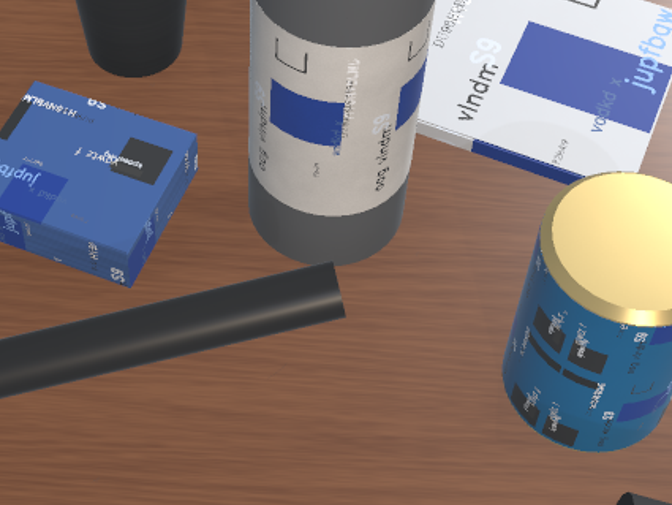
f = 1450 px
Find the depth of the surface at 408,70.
23.3 inches

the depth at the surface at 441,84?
29.3 inches

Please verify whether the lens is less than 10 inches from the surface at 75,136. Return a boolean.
false

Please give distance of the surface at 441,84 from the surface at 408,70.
6.0 inches

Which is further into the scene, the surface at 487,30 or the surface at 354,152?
the surface at 487,30

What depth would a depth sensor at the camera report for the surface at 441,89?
29.2 inches

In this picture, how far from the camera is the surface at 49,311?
26.1 inches

